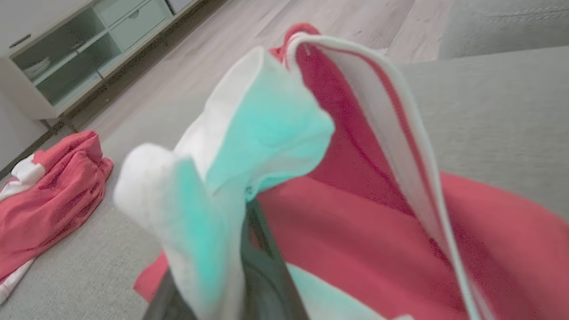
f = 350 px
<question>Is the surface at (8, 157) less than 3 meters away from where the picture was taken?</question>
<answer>Yes</answer>
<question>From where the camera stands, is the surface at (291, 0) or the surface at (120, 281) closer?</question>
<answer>The surface at (120, 281)</answer>
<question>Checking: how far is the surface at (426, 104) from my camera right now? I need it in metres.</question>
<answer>About 0.26 meters</answer>
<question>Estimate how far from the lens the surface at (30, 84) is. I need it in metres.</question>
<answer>About 1.53 meters</answer>
